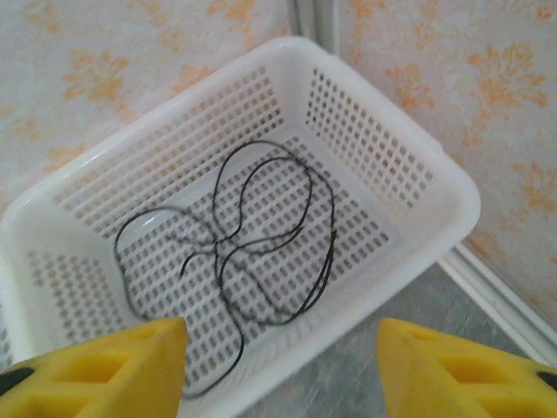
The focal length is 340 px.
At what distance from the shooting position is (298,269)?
347 mm

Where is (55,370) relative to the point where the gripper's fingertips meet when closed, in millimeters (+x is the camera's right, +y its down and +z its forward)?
(-43, -4, -30)

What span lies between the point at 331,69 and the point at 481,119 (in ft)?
0.460

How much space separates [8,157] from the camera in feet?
0.954

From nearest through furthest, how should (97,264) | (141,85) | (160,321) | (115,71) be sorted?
(160,321) → (115,71) → (141,85) → (97,264)

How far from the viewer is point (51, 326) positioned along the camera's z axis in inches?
10.71

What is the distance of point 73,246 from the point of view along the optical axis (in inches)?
13.96

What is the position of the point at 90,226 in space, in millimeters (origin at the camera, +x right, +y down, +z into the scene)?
(-209, 23, 370)

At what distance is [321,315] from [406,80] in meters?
0.222

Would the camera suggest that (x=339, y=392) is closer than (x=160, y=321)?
No

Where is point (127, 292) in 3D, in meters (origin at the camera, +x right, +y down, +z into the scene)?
(-0.166, 0.092, 0.363)

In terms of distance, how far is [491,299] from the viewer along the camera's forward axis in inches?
12.63

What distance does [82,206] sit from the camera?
0.349m

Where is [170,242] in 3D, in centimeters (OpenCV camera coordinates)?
(-12.5, 4.1, 38.1)

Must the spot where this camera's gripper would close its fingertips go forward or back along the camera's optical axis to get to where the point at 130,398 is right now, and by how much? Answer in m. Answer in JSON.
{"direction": "back", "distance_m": 0.032}

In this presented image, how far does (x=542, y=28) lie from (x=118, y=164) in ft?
1.148

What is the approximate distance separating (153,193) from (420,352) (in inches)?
14.46

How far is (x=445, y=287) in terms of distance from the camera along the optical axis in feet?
1.063

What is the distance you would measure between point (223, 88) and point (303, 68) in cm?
8.5

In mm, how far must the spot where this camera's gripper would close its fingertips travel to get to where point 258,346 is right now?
247

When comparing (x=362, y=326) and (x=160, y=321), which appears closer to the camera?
(x=160, y=321)

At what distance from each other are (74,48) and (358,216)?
294 mm

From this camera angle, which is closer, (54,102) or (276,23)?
(54,102)

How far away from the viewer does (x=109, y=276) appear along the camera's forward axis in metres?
0.369

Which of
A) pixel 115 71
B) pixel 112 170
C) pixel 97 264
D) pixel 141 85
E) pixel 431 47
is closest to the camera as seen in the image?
pixel 431 47

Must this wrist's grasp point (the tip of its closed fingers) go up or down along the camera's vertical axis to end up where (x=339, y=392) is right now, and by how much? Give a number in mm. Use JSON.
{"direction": "down", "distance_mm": 131}

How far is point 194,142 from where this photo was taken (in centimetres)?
37.5
